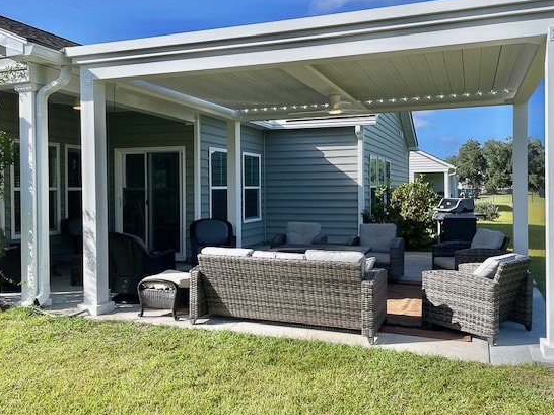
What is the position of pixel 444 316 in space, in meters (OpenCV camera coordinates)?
(1.59, 1.02, 4.37)

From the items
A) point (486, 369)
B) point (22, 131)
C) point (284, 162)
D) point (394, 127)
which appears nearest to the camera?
point (486, 369)

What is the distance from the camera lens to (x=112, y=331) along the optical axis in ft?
14.9

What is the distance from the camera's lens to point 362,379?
10.9 ft

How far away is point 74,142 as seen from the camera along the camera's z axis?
846cm

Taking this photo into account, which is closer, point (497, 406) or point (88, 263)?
point (497, 406)

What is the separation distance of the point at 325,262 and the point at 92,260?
2.58m

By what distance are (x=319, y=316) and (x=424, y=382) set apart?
129cm

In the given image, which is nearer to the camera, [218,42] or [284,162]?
[218,42]

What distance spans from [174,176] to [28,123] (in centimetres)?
377

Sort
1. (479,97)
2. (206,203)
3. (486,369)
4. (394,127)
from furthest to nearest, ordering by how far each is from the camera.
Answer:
(394,127) → (206,203) → (479,97) → (486,369)

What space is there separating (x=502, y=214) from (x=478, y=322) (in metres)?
22.7

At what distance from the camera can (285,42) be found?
420 centimetres

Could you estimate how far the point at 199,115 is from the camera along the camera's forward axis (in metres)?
8.49

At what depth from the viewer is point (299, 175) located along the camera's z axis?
35.1 ft

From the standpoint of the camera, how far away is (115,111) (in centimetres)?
873

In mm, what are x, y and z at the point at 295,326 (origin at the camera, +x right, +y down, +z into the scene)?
(185, 1157, 4582)

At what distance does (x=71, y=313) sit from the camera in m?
5.17

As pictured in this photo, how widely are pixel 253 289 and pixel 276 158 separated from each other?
663 cm

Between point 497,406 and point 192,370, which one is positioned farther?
point 192,370

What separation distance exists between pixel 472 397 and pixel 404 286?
360cm

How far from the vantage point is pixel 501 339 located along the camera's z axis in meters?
4.18

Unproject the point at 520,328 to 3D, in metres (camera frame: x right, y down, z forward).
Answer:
(2.38, 1.18, 4.51)
